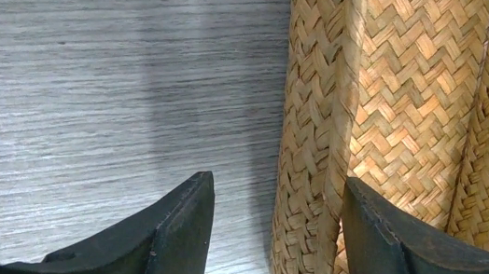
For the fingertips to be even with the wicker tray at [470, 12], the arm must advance 0.075 m.
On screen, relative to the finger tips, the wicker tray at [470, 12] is higher.
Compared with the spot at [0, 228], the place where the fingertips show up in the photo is higher.
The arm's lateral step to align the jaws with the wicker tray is 0.088 m right.
